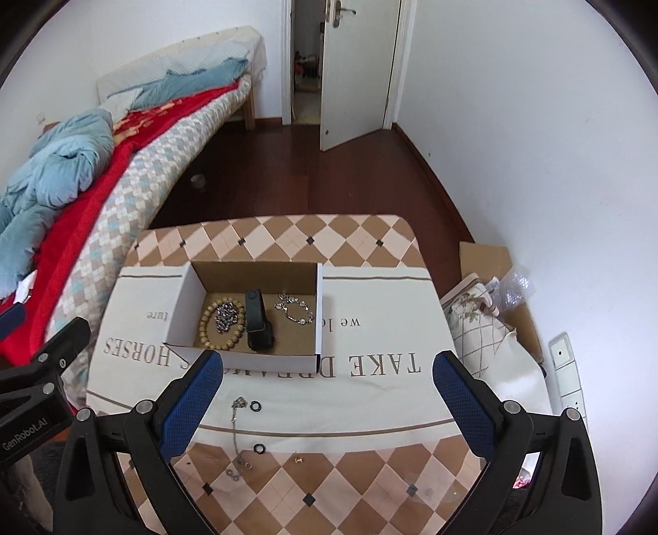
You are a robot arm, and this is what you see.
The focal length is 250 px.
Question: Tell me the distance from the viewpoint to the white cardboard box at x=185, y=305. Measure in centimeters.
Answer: 29.1 cm

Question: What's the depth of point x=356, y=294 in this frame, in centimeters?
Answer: 37.3 cm

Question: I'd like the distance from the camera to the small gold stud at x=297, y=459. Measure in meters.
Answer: 0.235 m

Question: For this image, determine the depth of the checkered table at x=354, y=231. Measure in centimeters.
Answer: 45.0 cm

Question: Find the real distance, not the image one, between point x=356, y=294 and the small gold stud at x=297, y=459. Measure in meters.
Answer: 0.242 m

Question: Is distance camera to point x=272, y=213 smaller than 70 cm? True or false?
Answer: false

